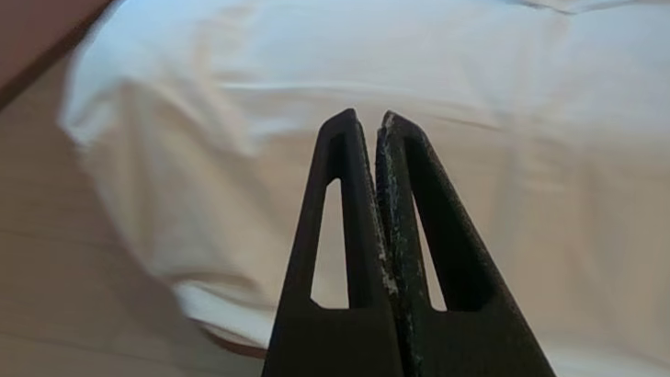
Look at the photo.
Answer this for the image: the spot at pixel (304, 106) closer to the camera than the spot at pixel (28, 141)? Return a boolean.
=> True
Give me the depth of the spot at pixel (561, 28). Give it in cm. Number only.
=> 43.4
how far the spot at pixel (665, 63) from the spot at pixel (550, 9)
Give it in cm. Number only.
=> 9.2
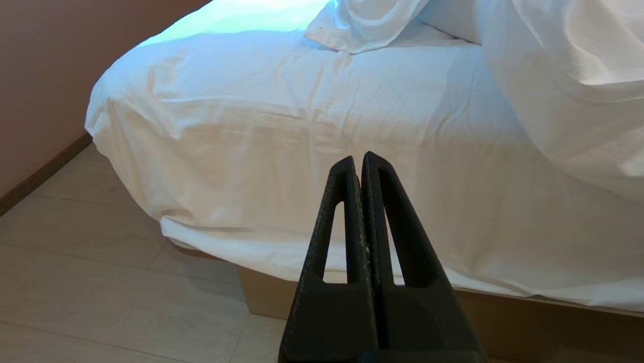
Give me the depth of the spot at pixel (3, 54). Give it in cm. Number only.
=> 113.0
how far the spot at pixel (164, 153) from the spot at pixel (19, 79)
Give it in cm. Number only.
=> 98.3
